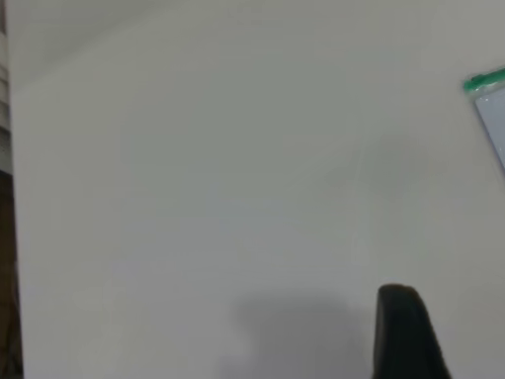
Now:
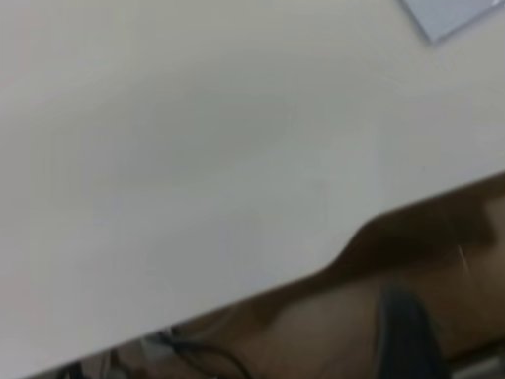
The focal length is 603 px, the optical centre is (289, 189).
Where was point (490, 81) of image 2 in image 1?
out of view
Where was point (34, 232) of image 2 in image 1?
out of view
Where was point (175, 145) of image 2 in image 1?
[338, 343]
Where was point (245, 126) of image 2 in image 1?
hidden
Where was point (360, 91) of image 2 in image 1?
[493, 328]
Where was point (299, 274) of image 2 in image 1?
out of view
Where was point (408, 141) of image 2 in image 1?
out of view
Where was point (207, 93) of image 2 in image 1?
[369, 305]
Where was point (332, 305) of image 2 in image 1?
out of view
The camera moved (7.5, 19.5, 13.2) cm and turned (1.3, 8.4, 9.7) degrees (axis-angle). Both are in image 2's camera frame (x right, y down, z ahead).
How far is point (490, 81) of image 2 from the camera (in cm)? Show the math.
Match in image 1: out of view, so can't triangulate
Estimated depth: about 47.4 cm
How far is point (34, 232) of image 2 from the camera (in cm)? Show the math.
Match in image 1: out of view, so can't triangulate
Estimated depth: about 44.6 cm
